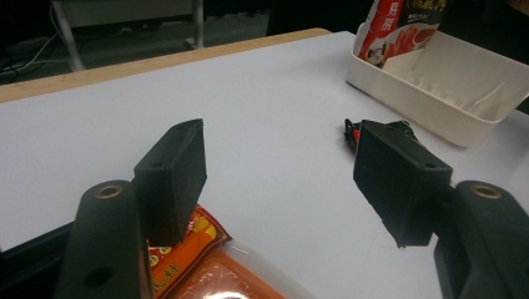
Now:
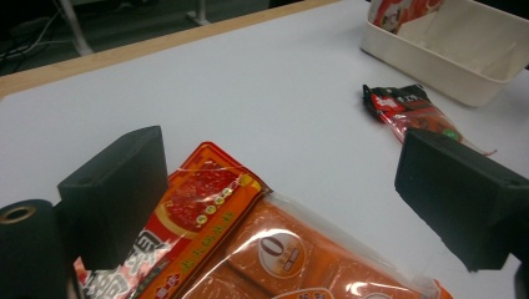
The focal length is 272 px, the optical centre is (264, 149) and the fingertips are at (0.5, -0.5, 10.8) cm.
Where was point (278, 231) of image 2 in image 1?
[226, 294]
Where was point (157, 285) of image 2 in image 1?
out of view
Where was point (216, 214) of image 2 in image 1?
[158, 267]
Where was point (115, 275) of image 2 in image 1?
out of view
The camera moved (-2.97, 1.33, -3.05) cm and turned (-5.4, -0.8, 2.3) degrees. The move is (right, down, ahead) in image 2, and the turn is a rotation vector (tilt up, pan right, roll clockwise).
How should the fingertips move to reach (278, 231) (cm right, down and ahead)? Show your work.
In image 1: (226, 294)
Lens distortion: small
Corrected for the turn = (226, 294) rotated by (5.4, 0.8, -2.3) degrees = (237, 264)
Shift in x = 237 − 278 = -41 px
Pixels from centre = 237 − 264 = -27 px
Depth = (focal length × move right − pixels from centre × move ahead) ÷ shift = (272 × (-2.97) − (-27) × (-3.05)) ÷ (-41) = (-807.84 − 82.35) ÷ (-41) = -890.19 ÷ (-41) = 21.7 cm
Right of the camera = (x − centre x) × depth ÷ focal length = (278 − 264) × 21.7 ÷ 272 = 1.1 cm
Down from the camera = (y − centre y) × depth ÷ focal length = (231 − 149) × 21.7 ÷ 272 = 6.5 cm
From the fingertips = (right, down, depth) − fingertips = (1.1, 6.5, 21.7) − (0.5, -0.5, 10.8) = (0.6, 7.0, 10.9) cm
Would closing now pinch that exact spot? no
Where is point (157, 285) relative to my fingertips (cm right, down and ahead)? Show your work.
In image 1: out of view, so can't triangulate
Depth by eye ≈ 18.9 cm
Right of the camera ≈ -7.5 cm
Down from the camera ≈ 9.6 cm
From the fingertips = (right, down, depth) − fingertips = (-7.5, 9.6, 18.9) − (0.5, -0.5, 10.8) = (-8.0, 10.1, 8.1) cm
Would closing now pinch that exact spot? no
